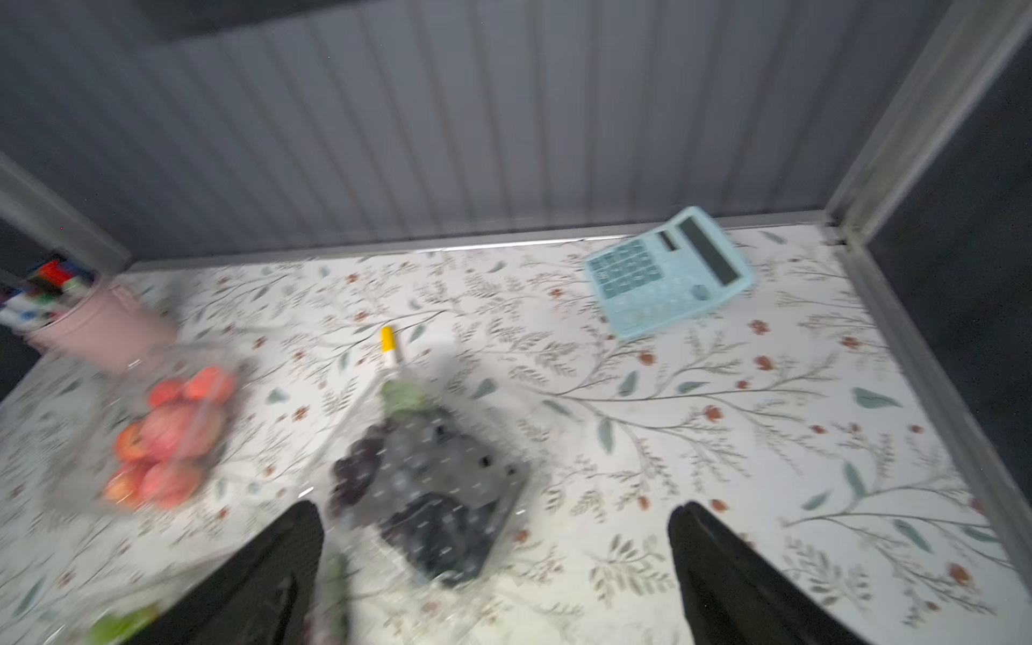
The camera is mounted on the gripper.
How wide does the blue calculator measure?
=> 152 mm.
I'd like the distance from the camera to the blue calculator.
=> 409 mm.
